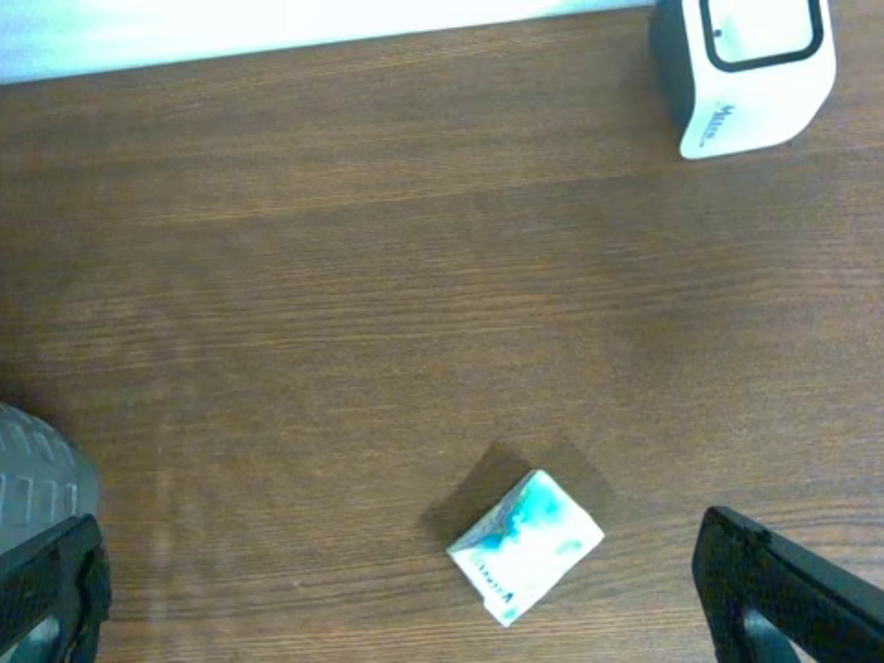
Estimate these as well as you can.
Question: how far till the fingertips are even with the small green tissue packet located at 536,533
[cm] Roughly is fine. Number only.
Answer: 18

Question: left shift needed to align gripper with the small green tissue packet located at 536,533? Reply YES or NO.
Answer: NO

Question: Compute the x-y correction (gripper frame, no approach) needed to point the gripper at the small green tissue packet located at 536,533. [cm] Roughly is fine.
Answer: right 7, then down 18

